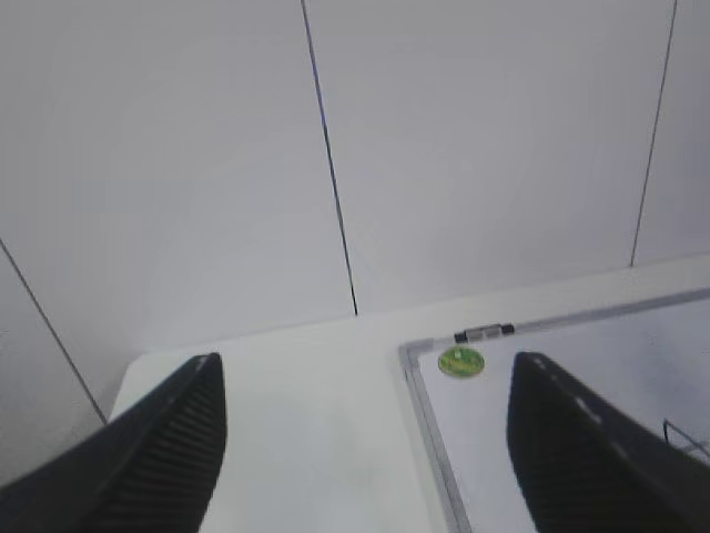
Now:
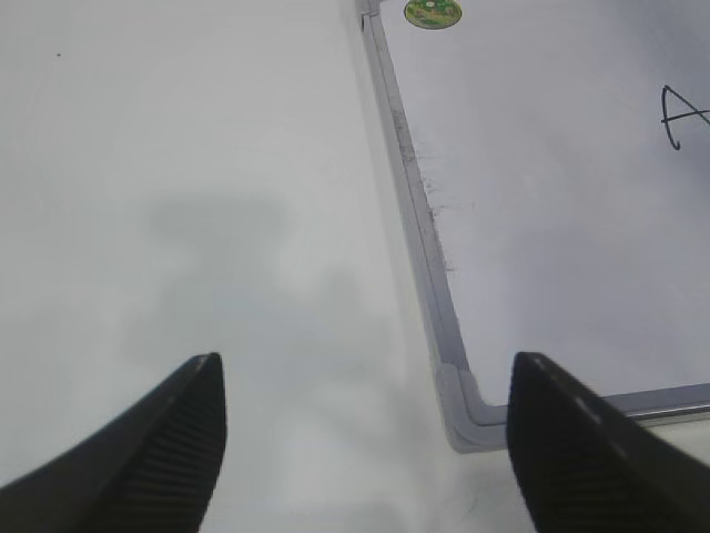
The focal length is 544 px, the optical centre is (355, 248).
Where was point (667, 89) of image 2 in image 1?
[667, 424]
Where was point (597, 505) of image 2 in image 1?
on the gripper
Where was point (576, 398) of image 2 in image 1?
on the gripper
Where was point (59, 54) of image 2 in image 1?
hidden
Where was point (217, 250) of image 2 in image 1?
out of view
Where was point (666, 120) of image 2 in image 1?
hidden
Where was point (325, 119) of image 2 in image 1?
[385, 477]
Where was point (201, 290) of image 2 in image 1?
out of view
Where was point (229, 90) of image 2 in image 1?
[305, 454]
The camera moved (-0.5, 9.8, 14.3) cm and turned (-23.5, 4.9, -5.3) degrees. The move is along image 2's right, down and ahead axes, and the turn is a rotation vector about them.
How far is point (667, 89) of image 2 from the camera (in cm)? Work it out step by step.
In image 1: (667, 424)
Lens distortion: small
With the camera's turn undone = (667, 424) rotated by (23.5, -4.9, 5.3) degrees = (588, 216)
Parallax in y = 216 - 89 = 127 px
Pixels from centre = 216 - 248 = -32 px
Depth = (focal length * move down - pixels from centre * move ahead) / parallax = (544 * 9.8 - (-32) * 14.3) / 127 = (5331.2 - (-457.6)) / 127 = 5788.8 / 127 = 45.6 cm
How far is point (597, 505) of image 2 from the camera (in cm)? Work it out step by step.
In image 1: it moves with the camera, so can't triangulate
Depth by eye: about 7.9 cm
